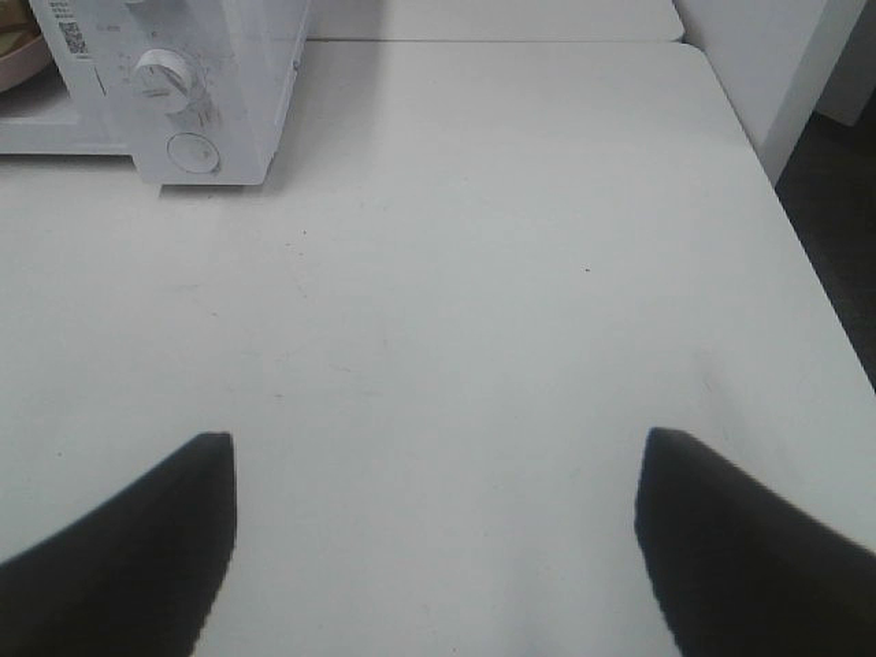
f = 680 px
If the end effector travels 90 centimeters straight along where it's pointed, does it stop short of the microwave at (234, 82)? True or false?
False
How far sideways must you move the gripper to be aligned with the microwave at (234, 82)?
12.6 centimeters to the left.
